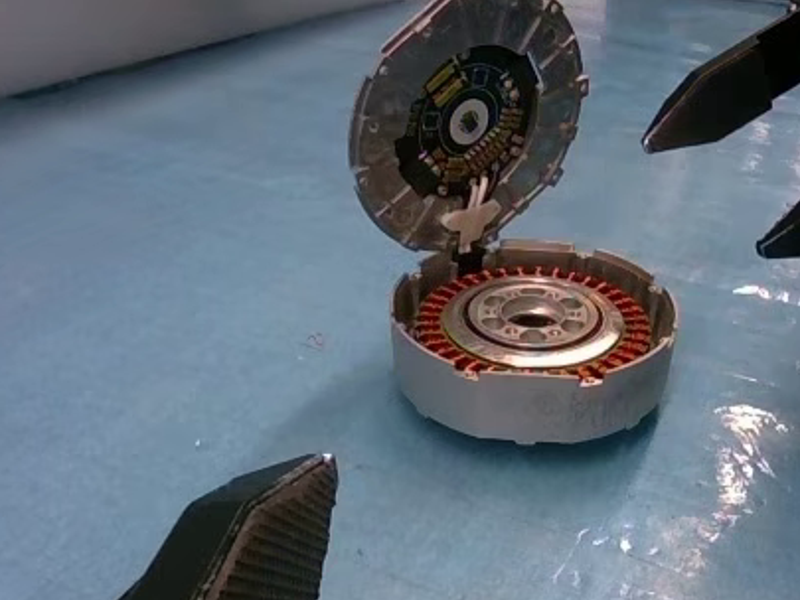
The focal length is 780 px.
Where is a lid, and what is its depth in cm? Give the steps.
Location: (469, 101)
Endpoints: (363, 207), (569, 25)
Size in the image = √((569 − 363)² + (207 − 25)²) = 275 px
Actual size ≈ 8.3 cm
Distance = focal length × actual size ÷ size in the image = 780 × 8.3 ÷ 275 = 23.5 cm
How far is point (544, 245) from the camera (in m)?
0.277
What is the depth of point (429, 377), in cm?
22.9
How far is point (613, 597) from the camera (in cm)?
19.0
